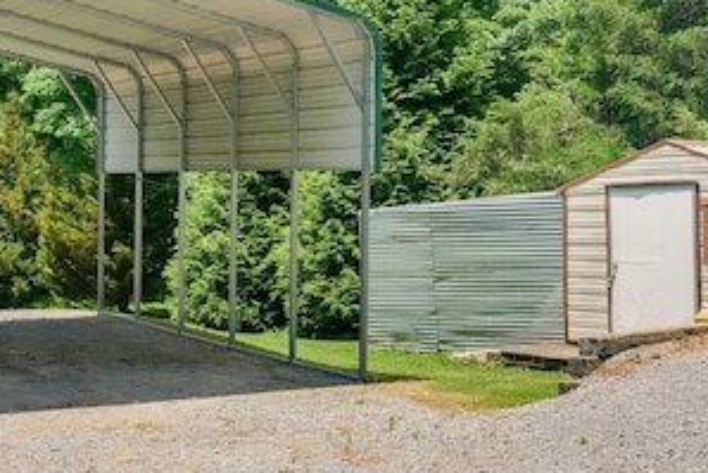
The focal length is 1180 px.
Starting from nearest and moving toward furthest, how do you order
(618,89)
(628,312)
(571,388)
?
(571,388), (628,312), (618,89)

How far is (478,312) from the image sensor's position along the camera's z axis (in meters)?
14.8

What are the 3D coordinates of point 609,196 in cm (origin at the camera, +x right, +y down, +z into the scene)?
(296, -48, 1397)

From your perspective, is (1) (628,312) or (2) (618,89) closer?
(1) (628,312)

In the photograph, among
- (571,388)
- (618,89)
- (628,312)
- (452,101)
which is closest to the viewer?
(571,388)

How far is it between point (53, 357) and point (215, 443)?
5.28 m

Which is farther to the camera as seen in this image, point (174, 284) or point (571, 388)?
point (174, 284)

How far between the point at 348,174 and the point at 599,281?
408 cm

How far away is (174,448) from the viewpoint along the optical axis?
28.7ft

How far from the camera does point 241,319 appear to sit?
1771 centimetres

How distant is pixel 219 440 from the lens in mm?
9063

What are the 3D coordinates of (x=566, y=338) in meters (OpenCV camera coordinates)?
(2.55, 1.22, 14.49)

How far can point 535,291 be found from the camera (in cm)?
1446

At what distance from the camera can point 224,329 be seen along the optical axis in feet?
58.6

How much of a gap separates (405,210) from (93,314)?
6.13 m

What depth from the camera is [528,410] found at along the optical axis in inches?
388

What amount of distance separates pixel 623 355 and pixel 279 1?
486cm

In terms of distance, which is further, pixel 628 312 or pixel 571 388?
pixel 628 312

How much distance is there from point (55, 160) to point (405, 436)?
16.7 metres

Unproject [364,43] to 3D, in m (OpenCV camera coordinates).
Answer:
(0.11, -1.95, 11.93)

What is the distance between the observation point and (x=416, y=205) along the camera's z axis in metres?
15.8

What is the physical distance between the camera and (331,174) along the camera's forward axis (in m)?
16.6

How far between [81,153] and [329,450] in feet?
54.4
